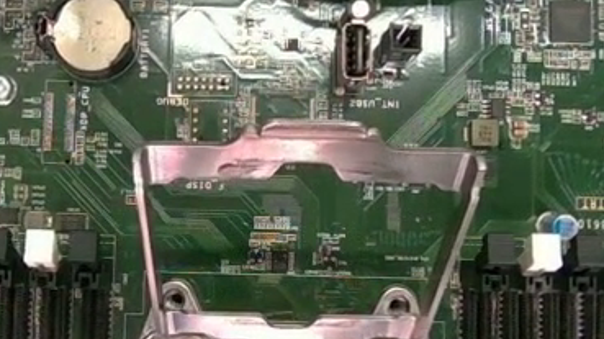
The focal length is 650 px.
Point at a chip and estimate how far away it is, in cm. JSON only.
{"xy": [570, 25], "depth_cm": 16.6}
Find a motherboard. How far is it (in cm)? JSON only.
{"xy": [598, 81], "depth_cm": 16.6}
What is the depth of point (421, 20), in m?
0.17
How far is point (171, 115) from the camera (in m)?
0.17
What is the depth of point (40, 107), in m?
0.17
